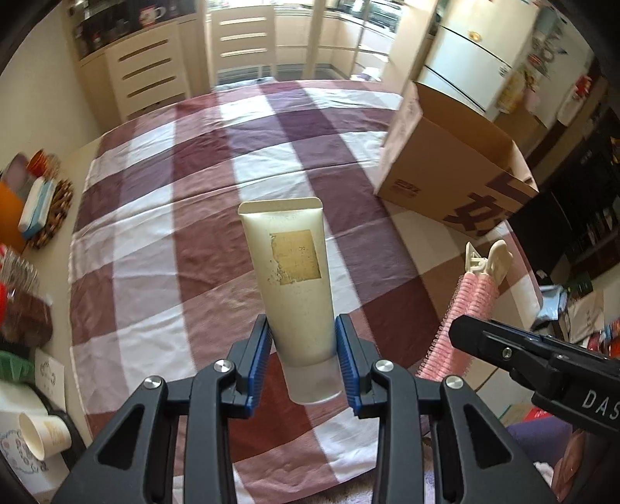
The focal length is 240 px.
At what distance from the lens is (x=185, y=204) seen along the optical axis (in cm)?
31.7

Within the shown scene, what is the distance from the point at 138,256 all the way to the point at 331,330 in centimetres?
29.7

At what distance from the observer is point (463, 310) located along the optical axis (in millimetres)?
113

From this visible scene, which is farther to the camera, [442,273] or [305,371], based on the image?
[442,273]

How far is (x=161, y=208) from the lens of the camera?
1.019 feet

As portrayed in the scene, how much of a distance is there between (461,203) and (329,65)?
277.0 cm

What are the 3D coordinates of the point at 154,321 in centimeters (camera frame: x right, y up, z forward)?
(-18.5, -7.6, 24.7)

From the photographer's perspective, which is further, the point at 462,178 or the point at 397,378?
the point at 462,178

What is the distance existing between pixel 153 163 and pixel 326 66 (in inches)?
106.83

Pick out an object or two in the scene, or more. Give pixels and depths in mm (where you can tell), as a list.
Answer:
- cream tube (291, 279): 108 mm
- fridge (469, 58)
- roller (471, 302): 111 mm
- open cardboard box (453, 175): 261 mm
- paper cup (43, 430)

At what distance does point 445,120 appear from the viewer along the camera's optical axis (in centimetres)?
30.8

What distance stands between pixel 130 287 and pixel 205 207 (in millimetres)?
157

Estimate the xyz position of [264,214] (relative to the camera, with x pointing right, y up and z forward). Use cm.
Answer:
(-1.9, 2.2, 11.4)

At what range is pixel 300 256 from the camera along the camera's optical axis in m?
0.112

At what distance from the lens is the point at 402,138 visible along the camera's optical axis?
0.275 m

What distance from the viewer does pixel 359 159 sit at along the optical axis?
1.293ft

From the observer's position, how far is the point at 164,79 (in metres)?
0.713

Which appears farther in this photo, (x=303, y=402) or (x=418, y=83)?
(x=418, y=83)
